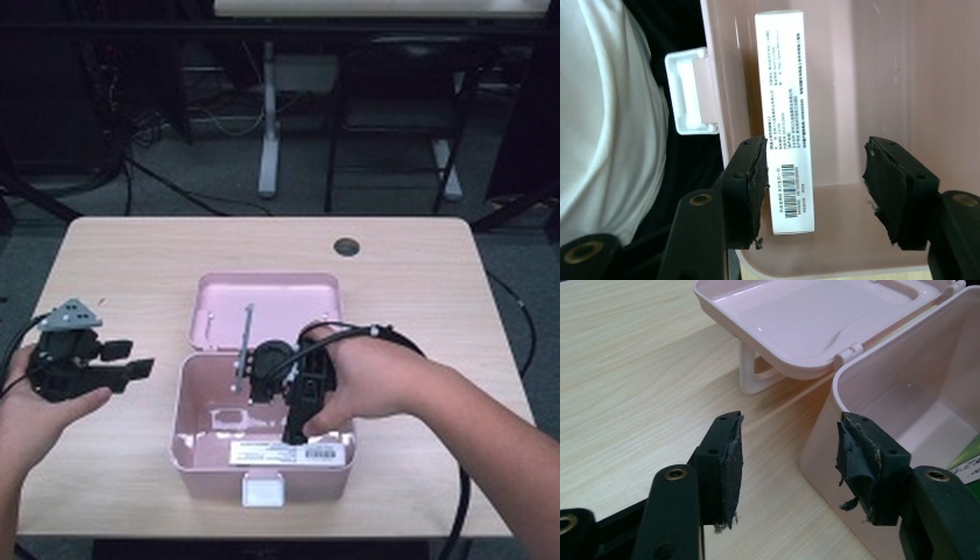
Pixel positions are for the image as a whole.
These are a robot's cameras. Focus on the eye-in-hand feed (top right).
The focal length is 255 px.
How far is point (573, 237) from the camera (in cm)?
23.5
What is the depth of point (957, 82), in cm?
17.9
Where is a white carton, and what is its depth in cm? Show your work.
Position in the image: (785, 117)
Opposite edges: (763, 124), (808, 121)
Size in the image = sqrt((808 - 763)**2 + (124 - 121)**2) = 45 px
True size ~ 2.8 cm
Depth = focal length * true size / size in the image = 255 * 2.8 / 45 = 15.9 cm
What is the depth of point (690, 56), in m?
0.14
